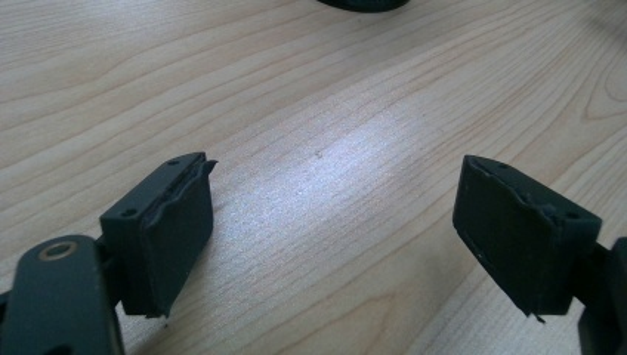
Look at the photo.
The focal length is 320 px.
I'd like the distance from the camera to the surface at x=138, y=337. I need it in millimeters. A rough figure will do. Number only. 86
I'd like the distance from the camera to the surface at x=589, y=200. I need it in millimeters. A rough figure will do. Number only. 134
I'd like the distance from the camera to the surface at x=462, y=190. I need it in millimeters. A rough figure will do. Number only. 95
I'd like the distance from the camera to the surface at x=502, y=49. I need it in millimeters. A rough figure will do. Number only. 172
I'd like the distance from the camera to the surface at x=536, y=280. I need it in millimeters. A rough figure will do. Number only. 70
